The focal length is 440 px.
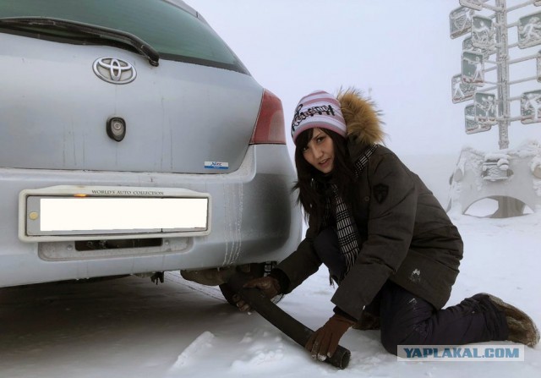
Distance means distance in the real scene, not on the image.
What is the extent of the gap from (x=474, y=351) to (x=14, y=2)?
184 centimetres

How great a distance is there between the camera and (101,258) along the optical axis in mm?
1271

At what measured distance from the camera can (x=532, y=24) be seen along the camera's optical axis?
9.84 meters

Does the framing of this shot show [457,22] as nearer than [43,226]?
No

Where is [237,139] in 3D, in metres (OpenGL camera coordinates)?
(-0.12, 0.17, -1.56)

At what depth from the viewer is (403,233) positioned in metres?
1.41

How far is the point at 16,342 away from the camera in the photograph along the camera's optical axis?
164 centimetres

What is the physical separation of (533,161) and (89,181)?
7.71 metres

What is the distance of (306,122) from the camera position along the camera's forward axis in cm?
156

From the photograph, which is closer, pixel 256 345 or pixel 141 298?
pixel 256 345

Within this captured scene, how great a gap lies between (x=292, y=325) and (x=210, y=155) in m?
0.65

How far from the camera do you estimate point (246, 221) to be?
60.0 inches

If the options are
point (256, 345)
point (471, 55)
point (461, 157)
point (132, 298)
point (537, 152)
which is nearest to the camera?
point (256, 345)

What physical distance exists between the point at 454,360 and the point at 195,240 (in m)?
0.94

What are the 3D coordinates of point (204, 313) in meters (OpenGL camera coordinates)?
(-0.31, -0.58, -2.05)

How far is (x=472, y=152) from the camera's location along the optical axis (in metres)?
8.29

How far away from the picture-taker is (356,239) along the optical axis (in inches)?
62.3

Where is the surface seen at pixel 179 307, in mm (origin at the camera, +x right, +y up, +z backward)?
(-452, -589, -2186)

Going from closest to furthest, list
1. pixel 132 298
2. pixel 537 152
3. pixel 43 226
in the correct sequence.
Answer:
pixel 43 226 → pixel 132 298 → pixel 537 152

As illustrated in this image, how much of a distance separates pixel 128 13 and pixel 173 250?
2.86 ft

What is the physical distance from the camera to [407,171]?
1562 mm

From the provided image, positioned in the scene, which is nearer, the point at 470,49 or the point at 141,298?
the point at 141,298

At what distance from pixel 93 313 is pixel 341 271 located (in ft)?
3.89
